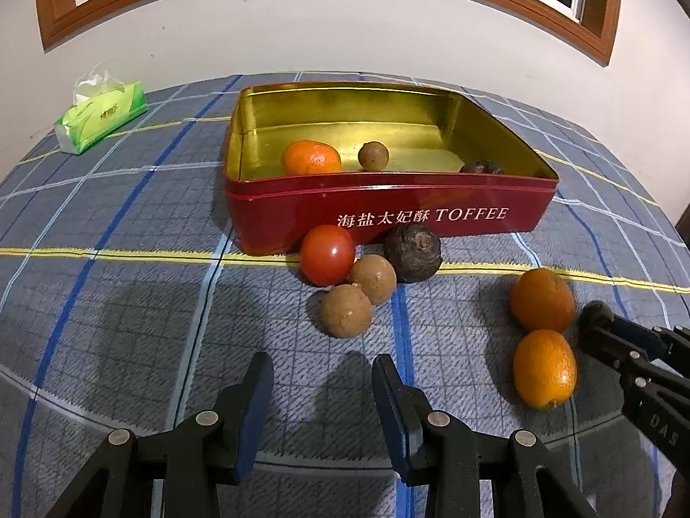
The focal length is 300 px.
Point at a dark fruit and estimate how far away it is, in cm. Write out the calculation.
Location: (413, 248)
Edge pixels: (409, 224), (416, 281)
Size in pixels = √((416 - 409)² + (281 - 224)²) = 57 px
Real size ≈ 3.1 cm
Depth = focal length × real size / size in pixels = 300 × 3.1 / 57 = 16.3 cm
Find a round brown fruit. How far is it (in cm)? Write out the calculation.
Location: (347, 310)
Edge pixels: (335, 286), (357, 335)
Size in pixels = √((357 - 335)² + (335 - 286)²) = 54 px
Real size ≈ 2.4 cm
Depth = focal length × real size / size in pixels = 300 × 2.4 / 54 = 13.3 cm
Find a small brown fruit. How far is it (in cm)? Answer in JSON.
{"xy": [372, 157], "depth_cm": 21.7}
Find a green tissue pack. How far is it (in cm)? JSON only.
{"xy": [105, 103], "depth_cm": 28.2}
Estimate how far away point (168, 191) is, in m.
0.22
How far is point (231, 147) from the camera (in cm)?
17.2
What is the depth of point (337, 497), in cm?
10.0
